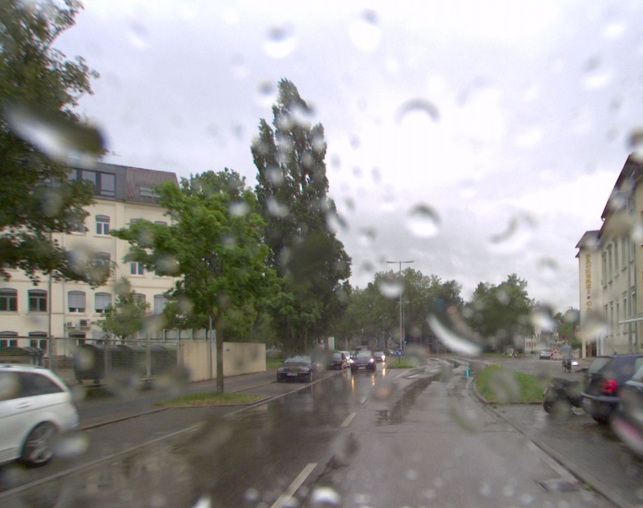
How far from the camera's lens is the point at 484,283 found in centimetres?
7181

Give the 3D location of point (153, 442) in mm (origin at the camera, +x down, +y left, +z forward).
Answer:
(3344, 2939, 8952)

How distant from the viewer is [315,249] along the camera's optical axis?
63.3 m

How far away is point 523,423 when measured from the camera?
28.3 ft

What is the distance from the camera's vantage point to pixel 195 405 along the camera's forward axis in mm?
14353

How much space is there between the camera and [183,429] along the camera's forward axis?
10297mm

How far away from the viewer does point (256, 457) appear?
6.92 m

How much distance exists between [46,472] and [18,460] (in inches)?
15.4

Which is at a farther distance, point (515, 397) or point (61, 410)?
point (515, 397)

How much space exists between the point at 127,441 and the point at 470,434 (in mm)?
6246

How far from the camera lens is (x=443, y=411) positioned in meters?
10.9

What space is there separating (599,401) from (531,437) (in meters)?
1.39

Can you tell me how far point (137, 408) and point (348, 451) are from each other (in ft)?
28.0

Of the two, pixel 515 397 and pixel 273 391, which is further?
pixel 273 391

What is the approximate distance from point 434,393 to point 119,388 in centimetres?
1088

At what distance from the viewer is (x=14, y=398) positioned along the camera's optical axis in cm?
682

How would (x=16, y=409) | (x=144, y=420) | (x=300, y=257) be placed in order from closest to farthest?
(x=16, y=409), (x=144, y=420), (x=300, y=257)

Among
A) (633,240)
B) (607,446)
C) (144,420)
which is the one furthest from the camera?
(633,240)

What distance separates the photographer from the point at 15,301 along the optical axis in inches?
2137

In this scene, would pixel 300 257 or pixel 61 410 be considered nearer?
pixel 61 410

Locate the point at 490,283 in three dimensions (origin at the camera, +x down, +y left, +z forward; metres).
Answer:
(4.20, -25.64, 71.44)

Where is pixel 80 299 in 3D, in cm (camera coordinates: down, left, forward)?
(470, 2183, 5009)

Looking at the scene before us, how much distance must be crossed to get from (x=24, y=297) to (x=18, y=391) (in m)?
46.8
